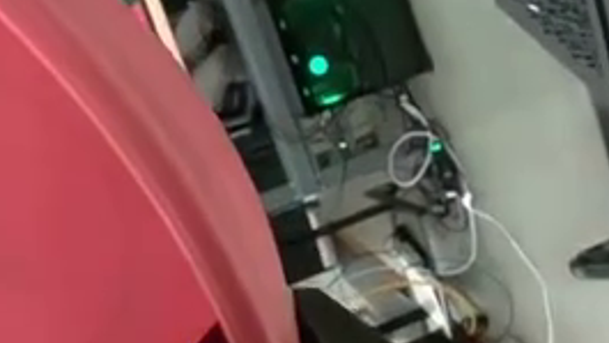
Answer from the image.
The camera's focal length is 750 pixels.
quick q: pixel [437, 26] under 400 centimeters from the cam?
yes

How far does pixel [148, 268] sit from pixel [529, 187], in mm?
~2174 millimeters

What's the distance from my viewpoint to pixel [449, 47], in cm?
Roughly 229.4 centimeters.

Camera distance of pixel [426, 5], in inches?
Close to 91.6 inches.

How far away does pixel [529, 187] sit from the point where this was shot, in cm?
I'd say 219.4 centimeters.

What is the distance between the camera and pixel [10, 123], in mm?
About 118 millimeters.

